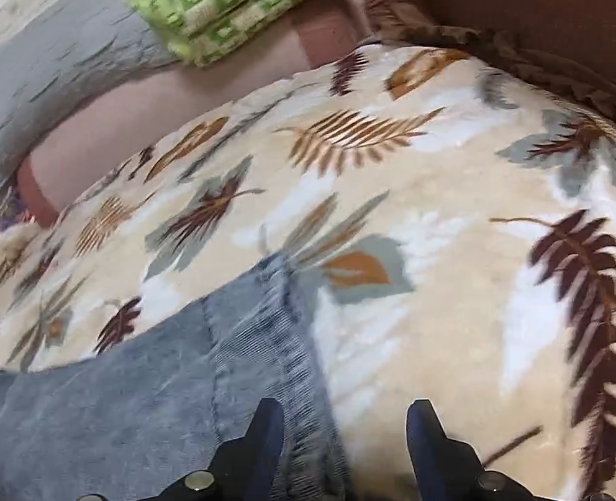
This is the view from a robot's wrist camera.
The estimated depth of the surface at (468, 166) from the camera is 284 millimeters.
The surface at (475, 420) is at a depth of 152 millimeters.
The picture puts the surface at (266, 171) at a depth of 408 millimeters.
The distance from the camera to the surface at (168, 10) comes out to 519 millimeters.
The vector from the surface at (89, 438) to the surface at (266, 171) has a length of 310 millimeters.
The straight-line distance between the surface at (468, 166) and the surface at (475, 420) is 205 millimeters.
